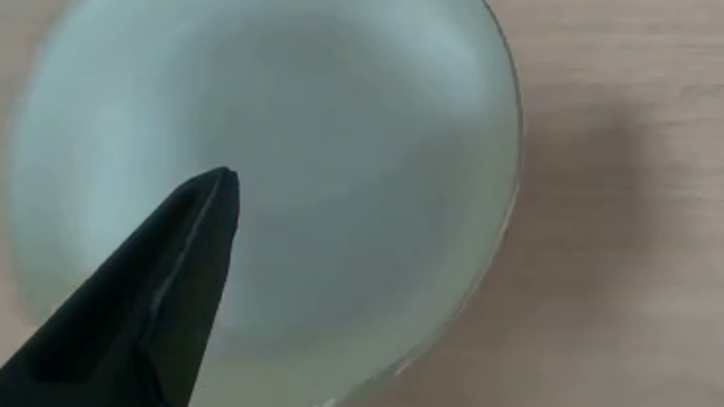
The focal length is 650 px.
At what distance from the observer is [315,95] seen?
20.6 cm

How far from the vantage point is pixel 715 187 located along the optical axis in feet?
0.570

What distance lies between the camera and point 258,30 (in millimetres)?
212

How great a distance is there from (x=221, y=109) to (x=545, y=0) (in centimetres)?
10.8

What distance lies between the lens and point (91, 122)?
0.707ft

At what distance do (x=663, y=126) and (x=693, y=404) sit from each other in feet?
0.261

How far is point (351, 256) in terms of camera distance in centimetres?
19.5

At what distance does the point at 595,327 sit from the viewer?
0.179 metres

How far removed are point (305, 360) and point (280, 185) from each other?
0.178ft

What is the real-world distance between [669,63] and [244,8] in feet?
0.438

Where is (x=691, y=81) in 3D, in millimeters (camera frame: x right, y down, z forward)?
(97, -36, 180)

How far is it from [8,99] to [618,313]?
0.226 meters

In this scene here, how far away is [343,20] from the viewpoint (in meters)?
0.205

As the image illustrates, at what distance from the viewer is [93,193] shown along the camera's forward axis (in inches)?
8.42

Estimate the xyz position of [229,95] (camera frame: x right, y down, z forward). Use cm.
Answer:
(-4.1, -3.5, 21.2)

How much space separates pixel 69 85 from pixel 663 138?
0.183m

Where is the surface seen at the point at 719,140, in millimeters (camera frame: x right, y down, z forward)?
(104, -18, 175)

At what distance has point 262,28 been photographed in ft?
0.694
